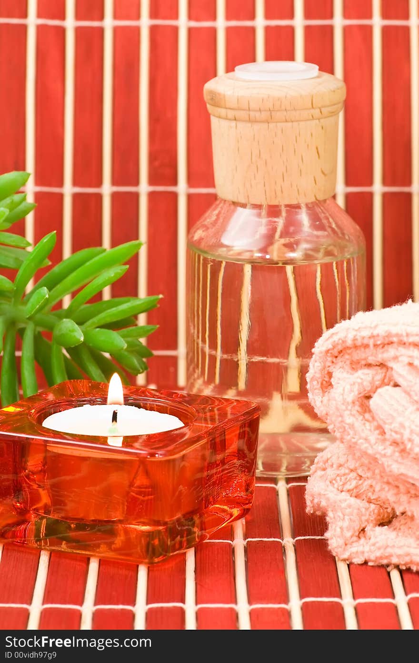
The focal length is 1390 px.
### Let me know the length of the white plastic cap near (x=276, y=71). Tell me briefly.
That's around 0.025 m.

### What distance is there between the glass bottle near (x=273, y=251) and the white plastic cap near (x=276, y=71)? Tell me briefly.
It's about 0.055 m.

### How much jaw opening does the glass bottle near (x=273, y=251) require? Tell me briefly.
Maybe 0.053 m.

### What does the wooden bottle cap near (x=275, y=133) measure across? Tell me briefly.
0.043 m, roughly.

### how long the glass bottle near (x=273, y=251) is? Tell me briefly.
That's around 0.127 m.

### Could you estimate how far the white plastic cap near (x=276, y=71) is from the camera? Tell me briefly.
It's 0.424 m away.

